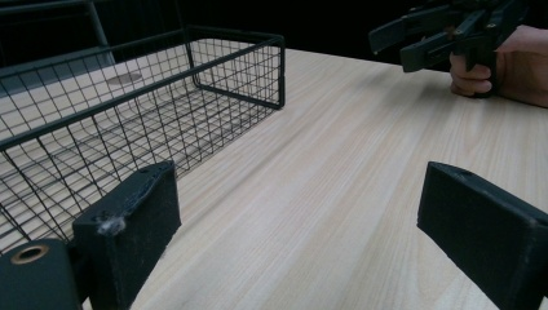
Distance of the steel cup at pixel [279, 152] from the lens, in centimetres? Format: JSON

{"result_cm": null}

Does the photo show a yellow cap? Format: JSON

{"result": false}

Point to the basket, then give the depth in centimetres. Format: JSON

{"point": [129, 110], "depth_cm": 33.4}

